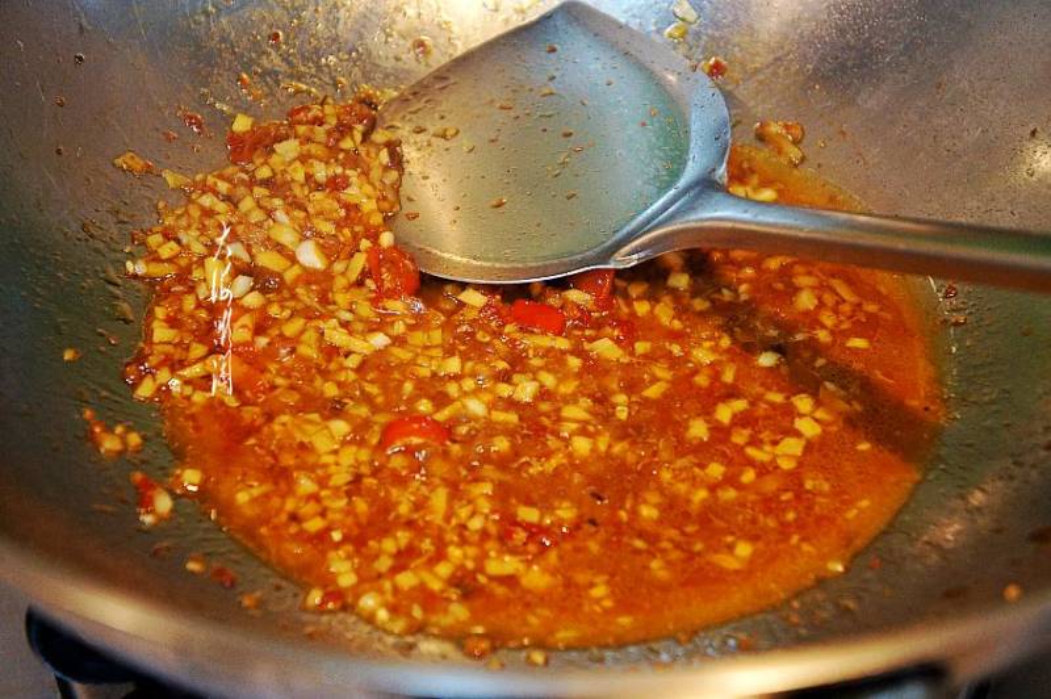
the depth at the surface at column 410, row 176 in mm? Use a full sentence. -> In this image, the depth of the surface at column 410, row 176 is roughly 536 mm.
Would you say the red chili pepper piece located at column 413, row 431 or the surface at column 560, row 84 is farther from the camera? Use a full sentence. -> Comparing how far the red chili pepper piece located at column 413, row 431 and the surface at column 560, row 84 are from the camera, the farther is the surface at column 560, row 84.
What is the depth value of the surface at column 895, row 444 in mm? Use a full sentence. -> In this image, the depth of the surface at column 895, row 444 is roughly 477 mm.
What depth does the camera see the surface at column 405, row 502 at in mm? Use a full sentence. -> The camera sees the surface at column 405, row 502 at a depth of 452 mm.
